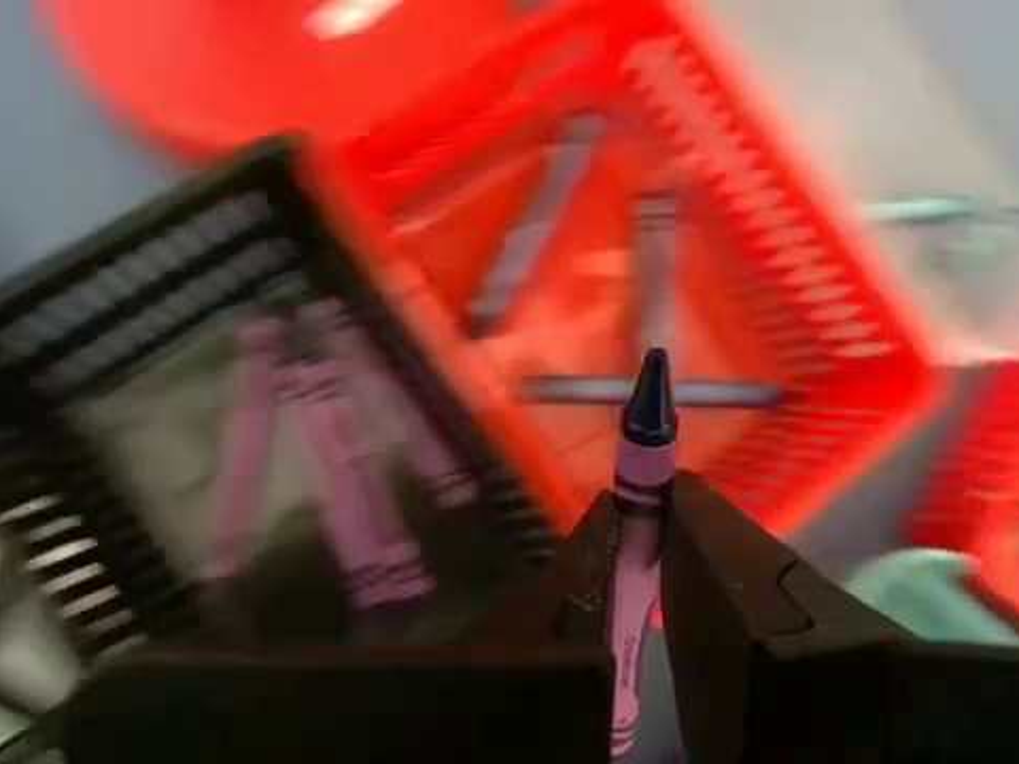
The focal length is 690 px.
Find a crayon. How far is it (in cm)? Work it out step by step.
Position in the image: (531, 232)
Endpoints: (476, 336), (593, 114)
Size in pixels = sqrt((593 - 476)^2 + (336 - 114)^2) = 251 px
Actual size: about 8.8 cm
Depth = focal length * actual size / size in pixels = 690 * 8.8 / 251 = 24.2 cm
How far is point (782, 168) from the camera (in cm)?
20.1
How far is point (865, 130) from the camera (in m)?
0.259
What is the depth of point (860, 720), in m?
0.040
